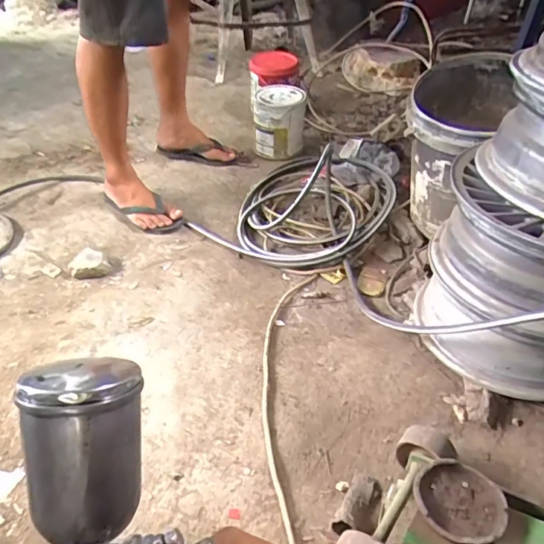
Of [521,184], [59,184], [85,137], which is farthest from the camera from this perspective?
[85,137]

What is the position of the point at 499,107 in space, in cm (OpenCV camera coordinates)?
(54.9, -39.6, 122.7)

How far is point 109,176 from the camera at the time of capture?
142.6 centimetres

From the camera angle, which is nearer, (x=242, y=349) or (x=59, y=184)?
(x=242, y=349)

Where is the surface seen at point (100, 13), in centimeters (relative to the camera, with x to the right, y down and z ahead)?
(-36.8, -55.4, 106.3)

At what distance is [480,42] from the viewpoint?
1.536 m

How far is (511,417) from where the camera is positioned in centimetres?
91.3

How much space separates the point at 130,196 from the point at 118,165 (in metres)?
0.091

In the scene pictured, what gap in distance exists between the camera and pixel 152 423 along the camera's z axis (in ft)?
2.875

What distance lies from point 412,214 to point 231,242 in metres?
0.509

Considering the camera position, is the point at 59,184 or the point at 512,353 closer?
the point at 512,353

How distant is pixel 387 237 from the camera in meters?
1.340

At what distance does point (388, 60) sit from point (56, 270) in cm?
155.3

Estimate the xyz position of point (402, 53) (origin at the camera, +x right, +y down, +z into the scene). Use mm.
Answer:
(520, -871, 2025)

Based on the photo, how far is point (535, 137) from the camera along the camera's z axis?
747 millimetres

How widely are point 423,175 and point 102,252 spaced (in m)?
0.828

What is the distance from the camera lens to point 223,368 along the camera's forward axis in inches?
39.11

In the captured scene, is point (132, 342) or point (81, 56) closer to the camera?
point (132, 342)

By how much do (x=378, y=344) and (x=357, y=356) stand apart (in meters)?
0.065

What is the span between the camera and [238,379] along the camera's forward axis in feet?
3.207

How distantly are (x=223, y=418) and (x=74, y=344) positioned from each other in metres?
0.379

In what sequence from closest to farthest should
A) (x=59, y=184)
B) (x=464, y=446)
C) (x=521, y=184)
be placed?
(x=521, y=184) < (x=464, y=446) < (x=59, y=184)

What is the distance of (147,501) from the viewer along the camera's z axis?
77.2 centimetres
